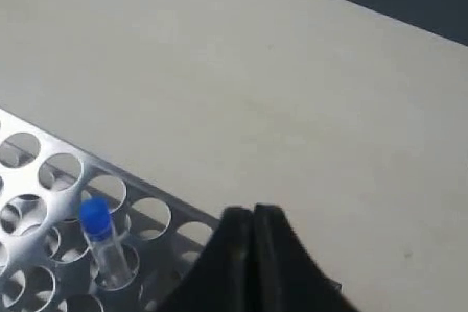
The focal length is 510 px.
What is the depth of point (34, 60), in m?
0.431
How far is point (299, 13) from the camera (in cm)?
50.1
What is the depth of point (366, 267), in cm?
34.2
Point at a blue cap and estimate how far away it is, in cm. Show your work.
Pixel: (95, 215)
Endpoints: (90, 198), (100, 238)
Size in pixels = sqrt((100 - 90)**2 + (238 - 198)**2) = 41 px
Real size ~ 1.8 cm
Distance = focal length * real size / size in pixels = 510 * 1.8 / 41 = 22.4 cm
